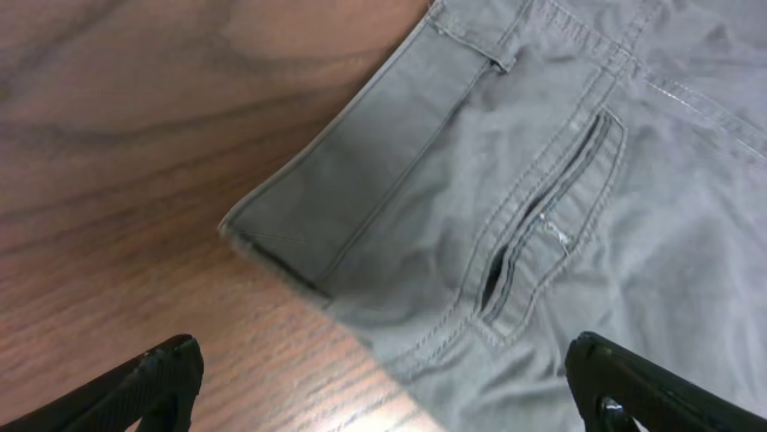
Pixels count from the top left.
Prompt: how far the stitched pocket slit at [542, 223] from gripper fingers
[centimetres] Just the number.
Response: 13

